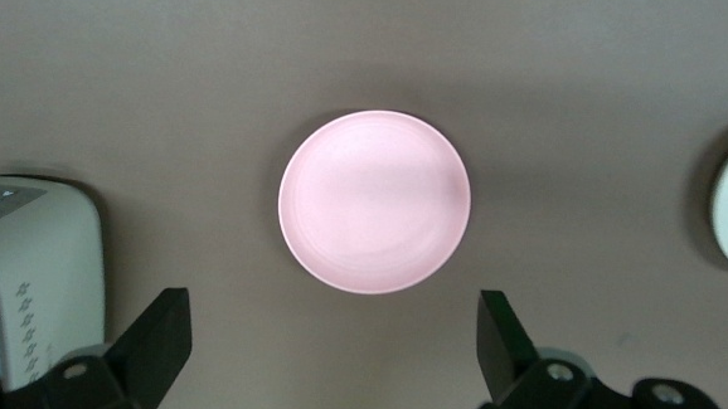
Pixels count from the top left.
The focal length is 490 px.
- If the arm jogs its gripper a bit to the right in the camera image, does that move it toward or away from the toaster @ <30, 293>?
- away from
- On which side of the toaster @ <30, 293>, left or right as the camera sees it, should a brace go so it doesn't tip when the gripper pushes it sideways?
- left
